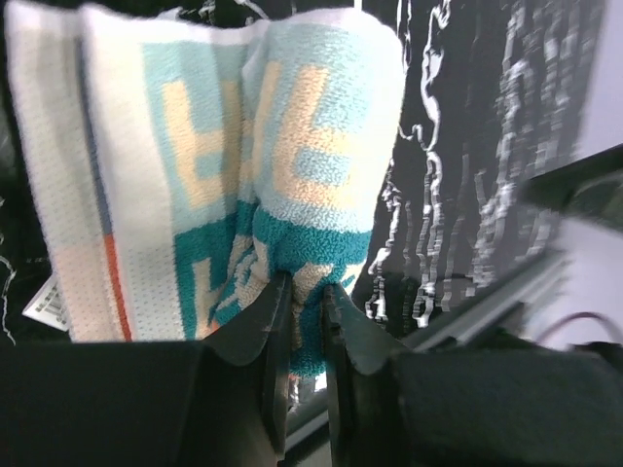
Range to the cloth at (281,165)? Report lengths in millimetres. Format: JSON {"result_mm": 125}
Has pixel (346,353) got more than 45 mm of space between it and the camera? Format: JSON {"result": true}
